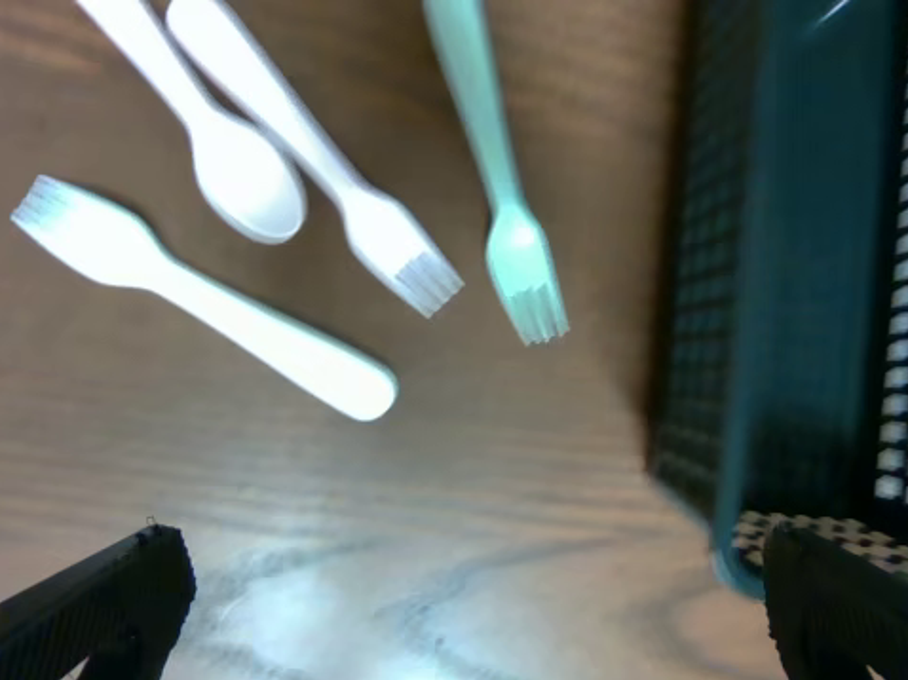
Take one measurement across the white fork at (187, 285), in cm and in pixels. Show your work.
Actual size: about 15.9 cm
Opposite edges: (25, 199), (393, 396)
Apparent size = sqrt((393 - 25)^2 + (396 - 199)^2) = 417 px
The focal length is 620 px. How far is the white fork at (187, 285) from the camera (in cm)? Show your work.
Depth = focal length * actual size / apparent size = 620 * 15.9 / 417 = 23.6 cm
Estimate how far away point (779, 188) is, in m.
0.288
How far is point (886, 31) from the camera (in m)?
0.294
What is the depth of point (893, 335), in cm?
27.7
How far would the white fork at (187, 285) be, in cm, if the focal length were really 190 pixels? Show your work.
Depth = focal length * actual size / apparent size = 190 * 15.9 / 417 = 7.2 cm
